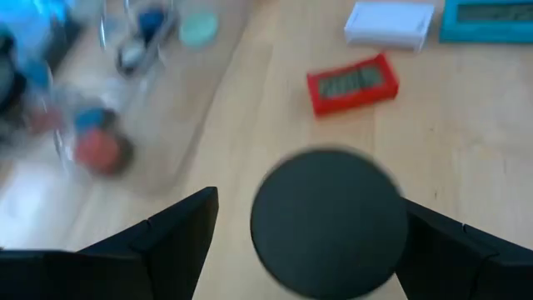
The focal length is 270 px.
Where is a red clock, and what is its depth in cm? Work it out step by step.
Location: (351, 87)
Endpoints: (310, 94), (393, 74)
Size in the image = √((393 - 310)² + (94 - 74)²) = 85 px
Physical size ≈ 6.1 cm
Depth = focal length · physical size / size in the image = 270 · 6.1 / 85 = 19.4 cm
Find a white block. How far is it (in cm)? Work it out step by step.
Location: (386, 23)
Endpoints: (349, 19), (428, 27)
Size in the image = √((428 - 349)² + (27 - 19)²) = 79 px
Physical size ≈ 6.1 cm
Depth = focal length · physical size / size in the image = 270 · 6.1 / 79 = 20.8 cm
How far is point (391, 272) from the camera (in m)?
0.070
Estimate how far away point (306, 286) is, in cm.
7.2
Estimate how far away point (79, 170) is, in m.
0.255
